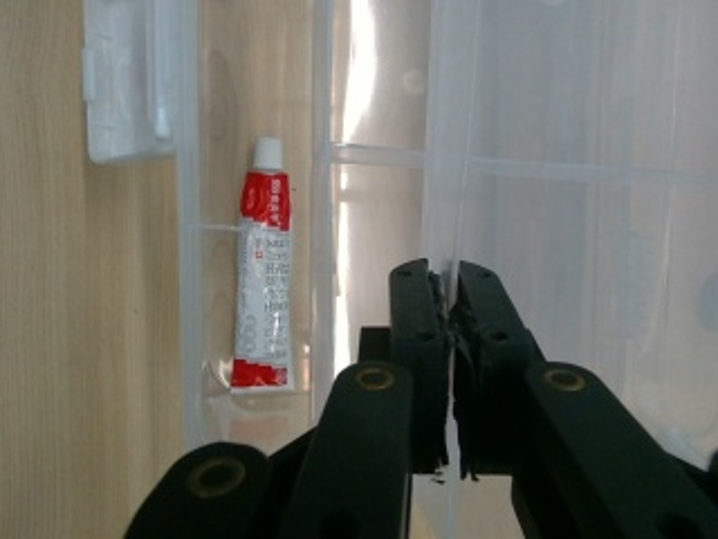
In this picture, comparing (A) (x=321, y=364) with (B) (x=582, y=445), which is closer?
(B) (x=582, y=445)

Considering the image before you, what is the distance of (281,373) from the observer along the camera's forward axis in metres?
0.233

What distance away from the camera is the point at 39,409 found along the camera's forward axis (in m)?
0.236

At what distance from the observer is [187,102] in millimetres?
156

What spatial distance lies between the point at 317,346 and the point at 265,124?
11.9 centimetres

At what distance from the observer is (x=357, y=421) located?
63mm

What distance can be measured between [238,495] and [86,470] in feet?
0.766

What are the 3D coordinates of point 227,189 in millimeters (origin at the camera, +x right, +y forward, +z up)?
(-64, 247, 40)

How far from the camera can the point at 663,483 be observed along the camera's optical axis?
0.049 meters

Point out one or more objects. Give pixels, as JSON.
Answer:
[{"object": "clear lid panel", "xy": [443, 135]}]

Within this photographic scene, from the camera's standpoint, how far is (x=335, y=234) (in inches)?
10.07

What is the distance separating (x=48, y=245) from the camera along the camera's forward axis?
233 mm

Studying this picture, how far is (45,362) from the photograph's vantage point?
23.5 cm

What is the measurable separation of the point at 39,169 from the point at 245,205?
0.095 m

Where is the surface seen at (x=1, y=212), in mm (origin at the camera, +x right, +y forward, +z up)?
(-158, 227, 25)

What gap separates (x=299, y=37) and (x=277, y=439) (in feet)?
0.700

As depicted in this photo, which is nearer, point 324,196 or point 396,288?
point 396,288
